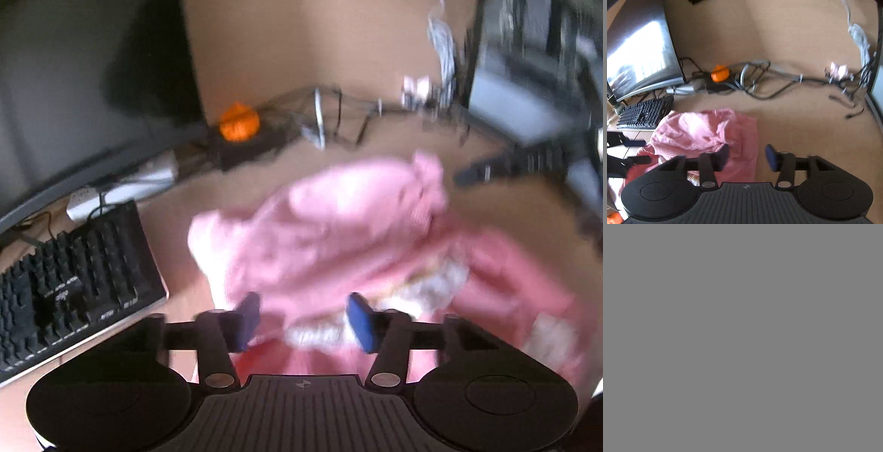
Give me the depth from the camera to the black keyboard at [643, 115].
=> approx. 36.7 cm
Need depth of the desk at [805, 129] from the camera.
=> approx. 24.4 cm
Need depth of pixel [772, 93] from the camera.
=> approx. 34.0 cm
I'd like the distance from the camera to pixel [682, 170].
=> approx. 6.6 cm
